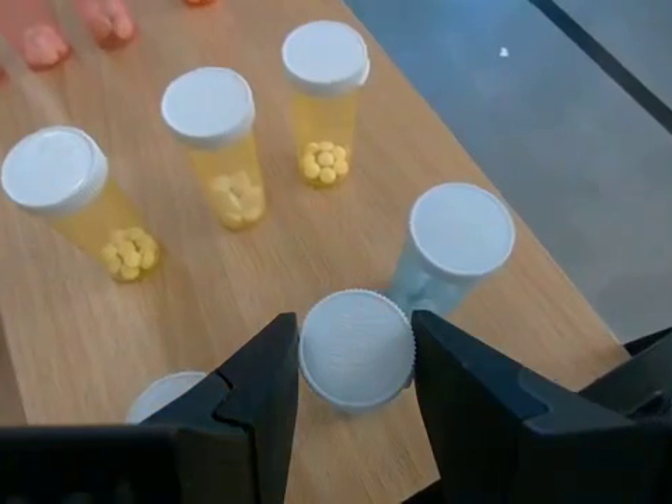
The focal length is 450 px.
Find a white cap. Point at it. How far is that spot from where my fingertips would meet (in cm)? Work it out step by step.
Where the fingertips would meet: at (361, 330), depth ≈ 10.9 cm
White cap: at (325, 48), depth ≈ 13.8 cm
Ahead = object depth − fingertip depth = 13.8 − 10.9 = 2.9 cm
Right of the fingertips ≈ -0.8 cm
Down from the fingertips ≈ -8.1 cm
Total distance = √(ahead² + right² + down²) = √(2.9² + (-0.8)² + (-8.1)²) = 8.6 cm
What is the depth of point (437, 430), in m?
0.087
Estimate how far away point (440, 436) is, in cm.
8.5
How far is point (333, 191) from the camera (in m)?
0.187
